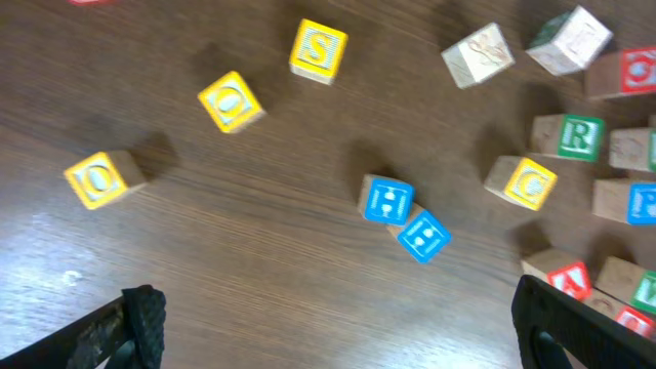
Operator: Does the spot at pixel column 129, row 206 fall at a range of less than 14 centimetres from the camera?
Robot: No
Operator: Give me the depth of the spot at pixel column 252, row 98. Give it in cm.
Robot: 22.2
Operator: Say the depth of the spot at pixel column 101, row 44. Give it in cm.
Robot: 24.0
Operator: hey which is further back, the spot at pixel column 603, row 111 or the spot at pixel column 114, row 344
Robot: spot at pixel column 603, row 111
Operator: What's the depth to the spot at pixel column 329, row 246 (cm)?
Robot: 27.1
Operator: From this vantage point, how far off is the spot at pixel column 182, row 131 (cm)?
Robot: 25.2
